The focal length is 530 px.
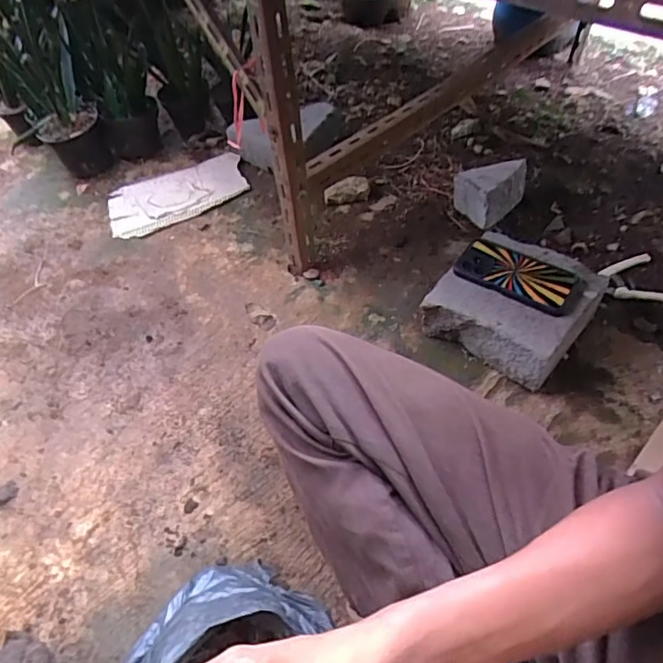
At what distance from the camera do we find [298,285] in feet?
3.276

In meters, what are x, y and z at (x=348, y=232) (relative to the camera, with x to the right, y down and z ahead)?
(0.035, -0.199, 1.073)

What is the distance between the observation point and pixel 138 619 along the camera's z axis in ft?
2.144

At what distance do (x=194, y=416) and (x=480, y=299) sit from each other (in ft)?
1.553

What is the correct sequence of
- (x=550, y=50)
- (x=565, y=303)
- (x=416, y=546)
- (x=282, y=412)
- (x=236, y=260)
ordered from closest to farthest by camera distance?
(x=416, y=546) → (x=282, y=412) → (x=565, y=303) → (x=236, y=260) → (x=550, y=50)

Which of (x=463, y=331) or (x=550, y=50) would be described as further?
(x=550, y=50)

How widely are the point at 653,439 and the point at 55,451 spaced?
87.5 centimetres

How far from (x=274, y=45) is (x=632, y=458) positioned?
738 mm

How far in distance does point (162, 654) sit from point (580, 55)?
198.0 centimetres

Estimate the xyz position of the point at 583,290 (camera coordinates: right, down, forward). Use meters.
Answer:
(0.371, -0.060, 0.786)

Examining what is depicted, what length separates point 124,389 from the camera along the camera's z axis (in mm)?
882

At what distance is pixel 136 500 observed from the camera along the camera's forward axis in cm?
75.4

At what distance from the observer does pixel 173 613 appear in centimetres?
59.3

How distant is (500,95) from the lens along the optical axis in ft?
5.230

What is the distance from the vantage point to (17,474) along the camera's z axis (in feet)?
2.630

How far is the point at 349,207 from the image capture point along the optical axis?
1125 millimetres

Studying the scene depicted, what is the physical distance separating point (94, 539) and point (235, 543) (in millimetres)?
199

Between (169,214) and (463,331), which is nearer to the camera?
(463,331)

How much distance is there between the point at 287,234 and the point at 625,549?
30.43 inches

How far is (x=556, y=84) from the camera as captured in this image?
5.325ft

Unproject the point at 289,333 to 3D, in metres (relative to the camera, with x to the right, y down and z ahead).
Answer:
(-0.044, 0.003, 0.562)

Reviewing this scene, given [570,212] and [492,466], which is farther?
[570,212]

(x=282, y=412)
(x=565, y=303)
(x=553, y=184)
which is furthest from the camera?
(x=553, y=184)
